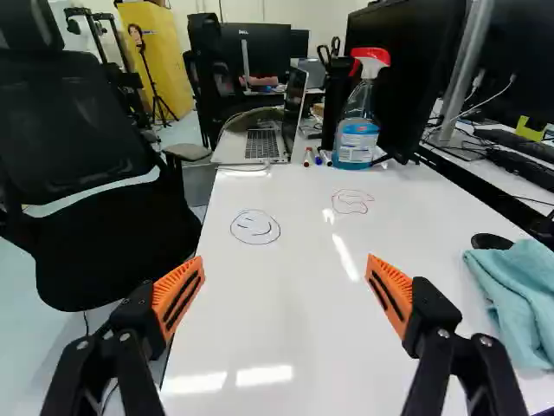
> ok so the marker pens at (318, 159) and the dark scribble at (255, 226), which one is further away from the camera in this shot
The marker pens is further away.
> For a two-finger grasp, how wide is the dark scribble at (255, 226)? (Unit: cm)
9.0 centimeters
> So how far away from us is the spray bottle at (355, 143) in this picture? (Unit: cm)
I'd say 53.0 centimeters.
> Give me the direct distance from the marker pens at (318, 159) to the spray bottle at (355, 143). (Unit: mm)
It comes to 109 millimeters.
